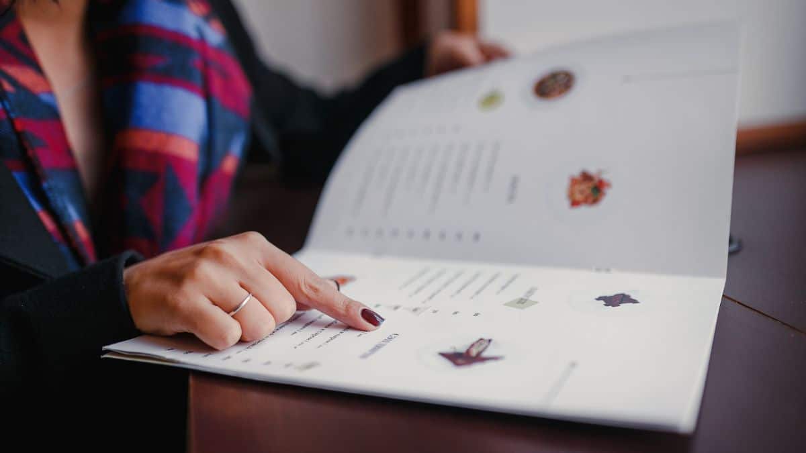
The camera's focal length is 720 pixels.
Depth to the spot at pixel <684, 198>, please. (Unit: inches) 14.9 in
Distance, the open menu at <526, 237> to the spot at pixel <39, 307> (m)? 0.256 m
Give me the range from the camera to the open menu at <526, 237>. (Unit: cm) 41.1 cm
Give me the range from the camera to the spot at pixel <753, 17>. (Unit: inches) 21.2 in
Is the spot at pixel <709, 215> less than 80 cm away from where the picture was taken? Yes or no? yes
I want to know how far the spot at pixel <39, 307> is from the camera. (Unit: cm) 34.0 cm
